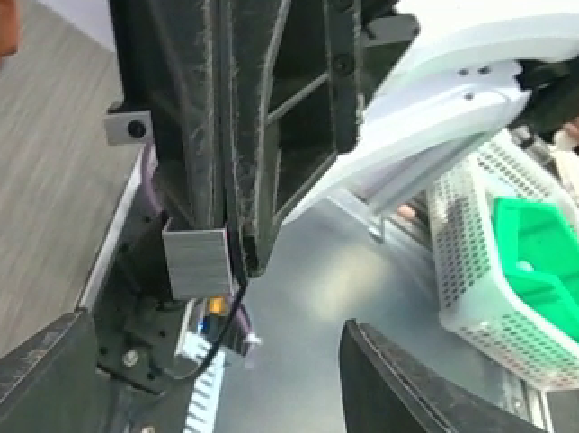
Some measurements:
Which is nearer to us in this shot, the spot at (481, 273) or the spot at (423, 130)?
a. the spot at (423, 130) b. the spot at (481, 273)
a
Compare the depth of the spot at (569, 135) and the spot at (121, 185). Which is farther?
a. the spot at (569, 135) b. the spot at (121, 185)
a
Estimate the camera's range to the spot at (232, 412).
a. 46 inches b. 101 inches c. 21 inches d. 10 inches
c
Tell me the distance from the viewpoint to the spot at (157, 299).
a. 46 inches b. 21 inches
b
Depth estimate for the spot at (76, 293), please.
a. 20 inches b. 13 inches c. 8 inches
a
What's the distance between the spot at (569, 135) and the spot at (423, 130)?
a. 60 inches b. 33 inches
b
